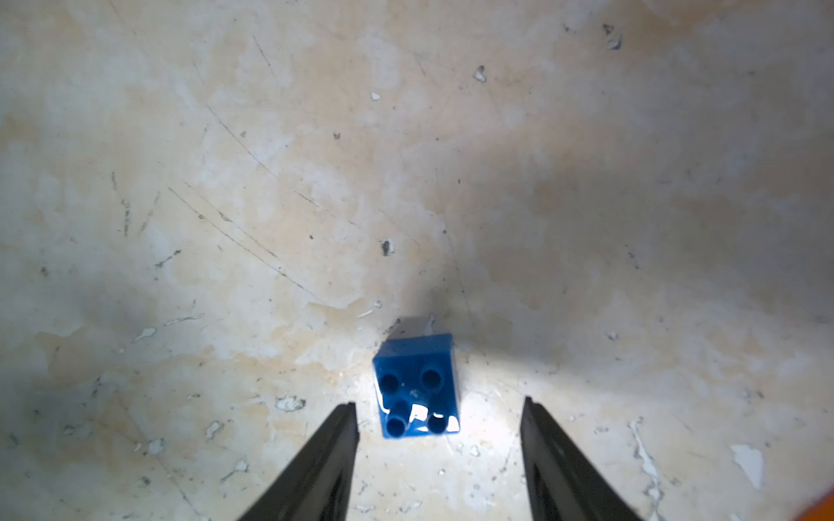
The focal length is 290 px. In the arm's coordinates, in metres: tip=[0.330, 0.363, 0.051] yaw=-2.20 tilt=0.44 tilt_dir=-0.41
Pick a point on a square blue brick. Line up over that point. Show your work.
Square blue brick: pixel (412, 362)
Where the gripper would land: (434, 396)
Offset right in the image ≈ -0.008 m
Offset up in the image ≈ 0.011 m
Image right, in the arm's axes = (cos(yaw), sin(yaw)) = (cos(-2.20), sin(-2.20)) = (-0.589, -0.808)
Image up, in the arm's axes = (-sin(yaw), cos(yaw)) = (0.808, -0.589)
Move = offset right * image right + offset up * image up = -0.008 * (-0.589, -0.808) + 0.011 * (0.808, -0.589) = (0.014, 0.000) m
Goal = tip + move = (0.330, 0.363) + (0.014, 0.000) = (0.344, 0.363) m
Length of the move = sqrt(0.014^2 + 0.000^2) = 0.014 m
Lined up already (within 0.02 m)? 0.014 < 0.02, so yes
